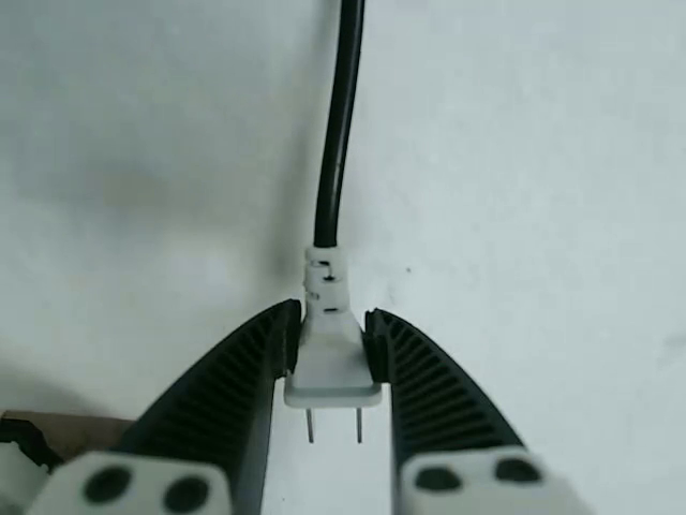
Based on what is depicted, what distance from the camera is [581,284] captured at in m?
0.143

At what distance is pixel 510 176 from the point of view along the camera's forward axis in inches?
5.08

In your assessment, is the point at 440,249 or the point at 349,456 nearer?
the point at 440,249

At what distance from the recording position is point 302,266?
145 millimetres

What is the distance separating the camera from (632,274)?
14.0cm

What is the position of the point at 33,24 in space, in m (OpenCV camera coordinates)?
(-0.073, -0.055, 0.118)

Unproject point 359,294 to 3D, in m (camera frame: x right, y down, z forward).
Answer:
(0.007, 0.013, 0.149)

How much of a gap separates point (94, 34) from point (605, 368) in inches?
6.96

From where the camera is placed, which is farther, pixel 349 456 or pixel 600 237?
pixel 349 456

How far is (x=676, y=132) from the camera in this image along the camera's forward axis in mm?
121

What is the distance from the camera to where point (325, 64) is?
0.119m

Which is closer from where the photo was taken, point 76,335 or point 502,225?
point 502,225

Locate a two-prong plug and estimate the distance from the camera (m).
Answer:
(331, 370), 0.121 m

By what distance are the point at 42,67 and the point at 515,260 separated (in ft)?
0.445

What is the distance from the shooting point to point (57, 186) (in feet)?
0.451

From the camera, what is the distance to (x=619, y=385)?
16.4 cm

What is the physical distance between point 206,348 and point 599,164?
129 mm

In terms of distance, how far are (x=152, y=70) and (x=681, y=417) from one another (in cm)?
20.4
